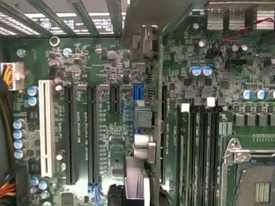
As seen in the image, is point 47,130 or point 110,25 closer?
point 110,25

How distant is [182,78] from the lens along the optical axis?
249 mm

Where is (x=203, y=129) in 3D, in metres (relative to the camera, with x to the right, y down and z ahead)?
(0.059, 0.024, 0.249)

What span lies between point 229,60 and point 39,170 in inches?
7.80

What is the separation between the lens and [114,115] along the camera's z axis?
0.248m

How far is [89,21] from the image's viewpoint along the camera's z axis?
0.188 m

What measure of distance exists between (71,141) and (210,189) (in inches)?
5.33

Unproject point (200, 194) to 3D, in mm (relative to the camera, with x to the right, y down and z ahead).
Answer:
(58, 85, 254)

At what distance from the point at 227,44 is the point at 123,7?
124mm

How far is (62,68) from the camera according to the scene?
24.3 cm

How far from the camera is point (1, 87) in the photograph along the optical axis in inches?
7.82

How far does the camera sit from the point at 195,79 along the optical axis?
24.9cm

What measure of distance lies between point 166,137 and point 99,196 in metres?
0.083

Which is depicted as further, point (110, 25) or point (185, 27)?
point (185, 27)

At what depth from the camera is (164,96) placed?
24.0 cm

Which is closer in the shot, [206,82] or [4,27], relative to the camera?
[4,27]

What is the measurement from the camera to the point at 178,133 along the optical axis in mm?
250

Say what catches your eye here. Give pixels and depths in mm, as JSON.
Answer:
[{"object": "green motherboard", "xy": [110, 73], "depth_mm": 246}, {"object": "bare CPU socket", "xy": [262, 190], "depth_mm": 257}]
